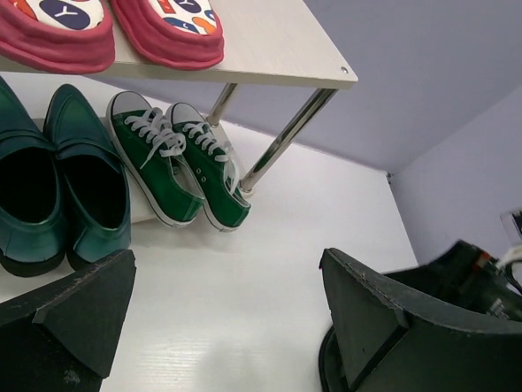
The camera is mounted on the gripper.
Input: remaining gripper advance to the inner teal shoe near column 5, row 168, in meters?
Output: The inner teal shoe near column 5, row 168: 0.207 meters.
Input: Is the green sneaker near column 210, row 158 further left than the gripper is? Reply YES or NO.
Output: YES
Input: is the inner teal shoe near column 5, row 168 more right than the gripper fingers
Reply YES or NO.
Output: NO
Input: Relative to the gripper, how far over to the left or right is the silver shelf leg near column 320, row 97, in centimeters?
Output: From here, 11.7 centimeters to the right.
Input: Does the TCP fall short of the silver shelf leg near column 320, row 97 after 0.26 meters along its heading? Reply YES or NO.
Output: YES
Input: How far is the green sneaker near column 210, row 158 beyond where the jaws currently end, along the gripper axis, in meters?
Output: About 0.343 meters along the axis.
